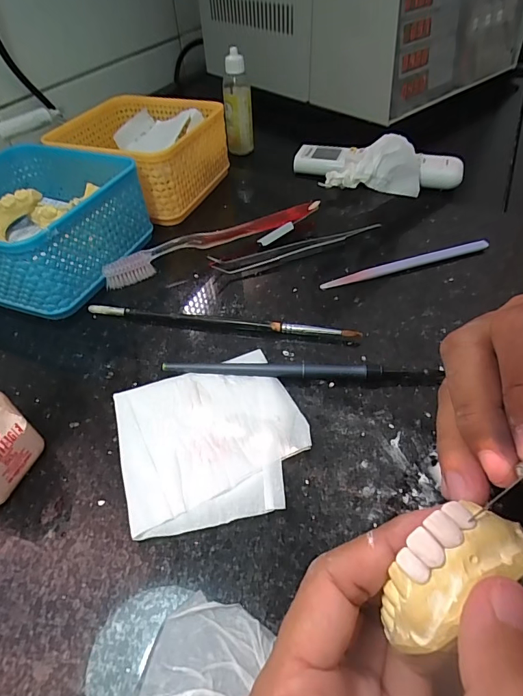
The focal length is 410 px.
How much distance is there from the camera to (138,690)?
0.15 meters

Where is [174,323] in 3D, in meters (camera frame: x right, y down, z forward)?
(-0.060, -0.017, 0.279)

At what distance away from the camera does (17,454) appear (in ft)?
0.65

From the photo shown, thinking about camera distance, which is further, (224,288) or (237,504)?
(224,288)

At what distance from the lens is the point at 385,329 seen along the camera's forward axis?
0.875 ft

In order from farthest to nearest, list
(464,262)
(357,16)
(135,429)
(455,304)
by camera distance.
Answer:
(357,16), (464,262), (455,304), (135,429)

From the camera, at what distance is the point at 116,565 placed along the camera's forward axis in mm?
179

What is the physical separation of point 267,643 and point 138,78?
76.1 centimetres

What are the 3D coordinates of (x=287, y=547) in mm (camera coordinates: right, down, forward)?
(12, 89, 180)

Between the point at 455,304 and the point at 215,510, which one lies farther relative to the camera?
the point at 455,304

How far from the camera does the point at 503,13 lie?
21.75 inches

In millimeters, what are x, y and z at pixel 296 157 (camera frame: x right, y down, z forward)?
(39, -215, 459)

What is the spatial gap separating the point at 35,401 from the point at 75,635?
12.9 cm

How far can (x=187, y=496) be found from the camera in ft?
0.64

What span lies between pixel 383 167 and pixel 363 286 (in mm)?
162

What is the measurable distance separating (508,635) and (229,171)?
44.5cm

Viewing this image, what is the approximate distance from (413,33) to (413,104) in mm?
76

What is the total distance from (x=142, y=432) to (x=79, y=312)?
123 millimetres

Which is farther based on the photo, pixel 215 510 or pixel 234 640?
pixel 215 510

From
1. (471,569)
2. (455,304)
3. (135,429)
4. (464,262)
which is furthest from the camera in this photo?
(464,262)

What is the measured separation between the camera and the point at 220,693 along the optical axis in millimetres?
147

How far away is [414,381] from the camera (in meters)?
0.24

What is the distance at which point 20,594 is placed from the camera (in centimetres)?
17.3
